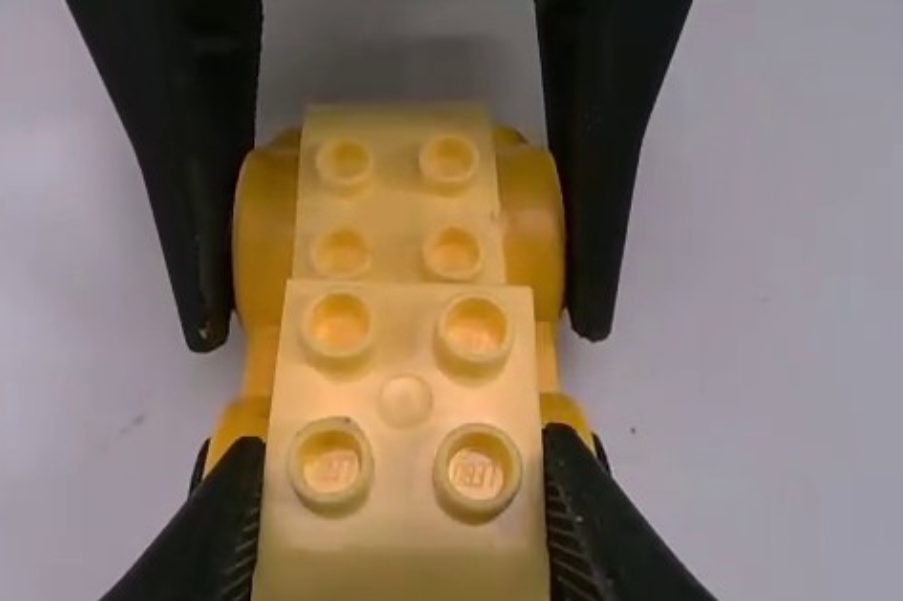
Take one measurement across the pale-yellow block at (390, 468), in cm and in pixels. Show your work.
Physical size ≈ 3.1 cm
Opposite edges: (266, 468), (540, 468)
Size in pixels = 540 - 266 = 274 px
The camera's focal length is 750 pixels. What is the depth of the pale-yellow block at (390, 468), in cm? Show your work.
Depth = focal length · physical size / size in pixels = 750 · 3.1 / 274 = 8.5 cm
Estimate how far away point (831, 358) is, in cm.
14.2
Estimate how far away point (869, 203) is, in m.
0.159
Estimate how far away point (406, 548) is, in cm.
8.0
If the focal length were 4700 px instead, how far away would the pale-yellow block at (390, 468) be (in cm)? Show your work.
Depth = focal length · physical size / size in pixels = 4700 · 3.1 / 274 = 53.2 cm
